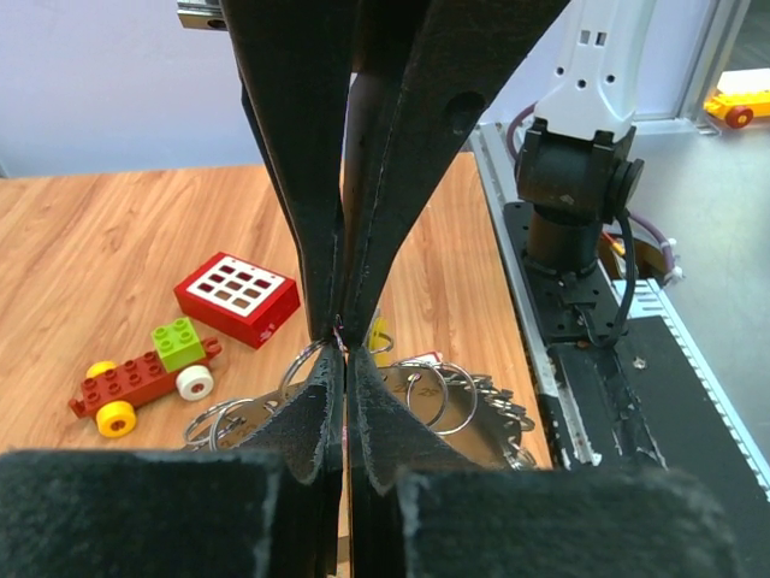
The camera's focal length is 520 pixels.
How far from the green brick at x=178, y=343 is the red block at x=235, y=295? 7.3 cm
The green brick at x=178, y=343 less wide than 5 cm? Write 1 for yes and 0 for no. 1
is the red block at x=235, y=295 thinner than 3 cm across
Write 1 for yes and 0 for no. 0
